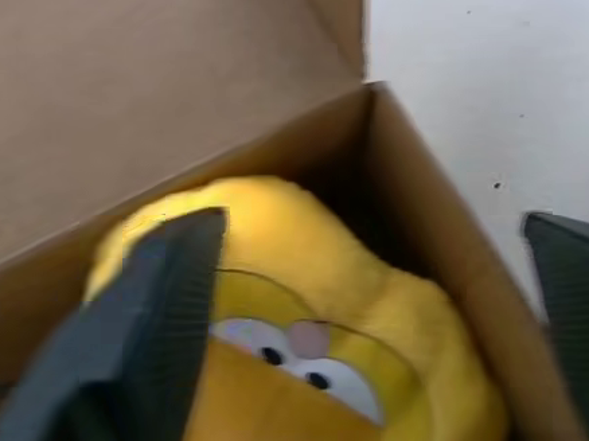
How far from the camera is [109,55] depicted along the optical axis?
133 millimetres

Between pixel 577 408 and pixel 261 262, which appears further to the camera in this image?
pixel 261 262

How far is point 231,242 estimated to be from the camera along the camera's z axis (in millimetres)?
112

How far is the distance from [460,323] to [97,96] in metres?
0.101

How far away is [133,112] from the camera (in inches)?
4.94

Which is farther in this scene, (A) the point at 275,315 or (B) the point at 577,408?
(A) the point at 275,315

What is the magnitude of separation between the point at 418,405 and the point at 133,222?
0.072 metres

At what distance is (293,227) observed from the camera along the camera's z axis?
0.380 feet

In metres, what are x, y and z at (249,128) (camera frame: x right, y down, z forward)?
(-0.010, -0.021, 0.118)

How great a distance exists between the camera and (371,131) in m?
0.132

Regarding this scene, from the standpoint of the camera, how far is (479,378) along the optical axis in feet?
0.376

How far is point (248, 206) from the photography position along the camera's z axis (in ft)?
0.379

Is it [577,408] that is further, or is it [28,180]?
[28,180]

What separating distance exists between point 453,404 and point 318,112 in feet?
0.228

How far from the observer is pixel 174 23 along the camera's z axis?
0.133 m

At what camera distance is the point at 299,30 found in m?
0.124

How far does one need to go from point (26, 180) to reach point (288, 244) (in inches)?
2.41

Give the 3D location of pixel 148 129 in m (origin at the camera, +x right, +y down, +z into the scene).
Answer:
(-0.033, -0.021, 0.123)

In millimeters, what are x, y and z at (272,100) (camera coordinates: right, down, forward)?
(-5, -27, 119)

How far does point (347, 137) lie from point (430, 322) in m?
0.049
